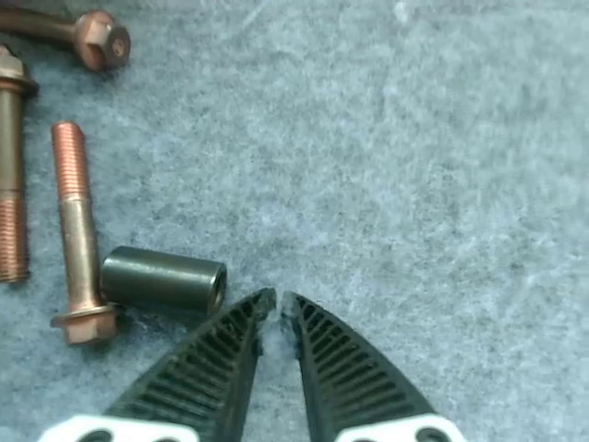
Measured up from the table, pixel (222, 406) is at 5 cm.
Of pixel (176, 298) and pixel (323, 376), pixel (176, 298) is lower.
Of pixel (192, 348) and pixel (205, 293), pixel (192, 348) is higher.
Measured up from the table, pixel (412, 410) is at 5 cm.
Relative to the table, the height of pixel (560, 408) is 0 cm.
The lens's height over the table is 14 cm.
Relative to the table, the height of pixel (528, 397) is 0 cm.
